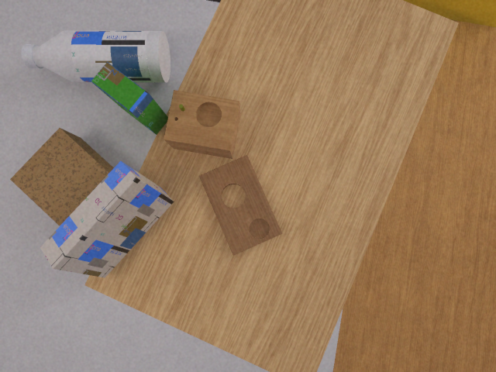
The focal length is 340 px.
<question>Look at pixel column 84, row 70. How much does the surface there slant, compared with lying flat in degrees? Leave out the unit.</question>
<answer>56</answer>
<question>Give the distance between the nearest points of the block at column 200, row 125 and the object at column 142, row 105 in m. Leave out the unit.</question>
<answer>0.014</answer>
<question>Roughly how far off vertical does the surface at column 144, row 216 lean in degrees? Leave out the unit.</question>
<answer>24</answer>
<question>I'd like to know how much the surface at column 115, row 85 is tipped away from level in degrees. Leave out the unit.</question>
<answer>0</answer>
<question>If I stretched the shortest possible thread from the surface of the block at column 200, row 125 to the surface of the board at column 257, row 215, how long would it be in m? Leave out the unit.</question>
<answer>0.004</answer>
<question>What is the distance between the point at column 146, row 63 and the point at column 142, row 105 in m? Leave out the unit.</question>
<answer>0.075</answer>
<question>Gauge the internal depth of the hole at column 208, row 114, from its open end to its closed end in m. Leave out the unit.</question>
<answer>0.010</answer>
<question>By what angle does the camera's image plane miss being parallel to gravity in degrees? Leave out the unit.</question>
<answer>84</answer>
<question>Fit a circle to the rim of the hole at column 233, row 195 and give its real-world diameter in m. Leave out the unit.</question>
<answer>0.032</answer>
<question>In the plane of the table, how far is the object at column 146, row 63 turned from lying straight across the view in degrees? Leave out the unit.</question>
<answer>1</answer>
